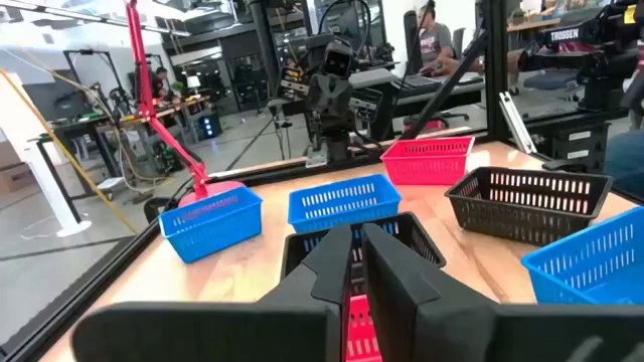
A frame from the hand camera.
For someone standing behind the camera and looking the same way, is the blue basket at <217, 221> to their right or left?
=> left
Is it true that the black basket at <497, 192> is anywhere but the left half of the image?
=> yes
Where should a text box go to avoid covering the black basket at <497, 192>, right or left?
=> left
